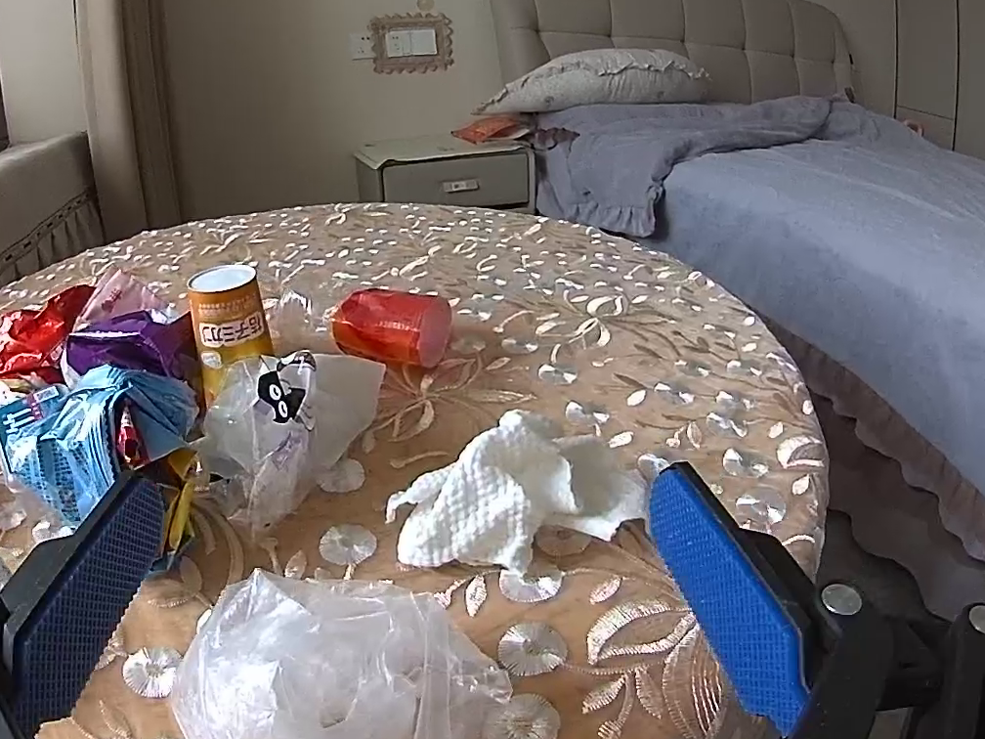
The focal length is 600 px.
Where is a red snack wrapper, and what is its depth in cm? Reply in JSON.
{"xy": [393, 327], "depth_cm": 34.8}
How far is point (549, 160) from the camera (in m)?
1.65
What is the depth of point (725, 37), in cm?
196.9
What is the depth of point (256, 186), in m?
1.90
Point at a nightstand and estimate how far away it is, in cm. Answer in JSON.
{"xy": [419, 169], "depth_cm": 165.7}
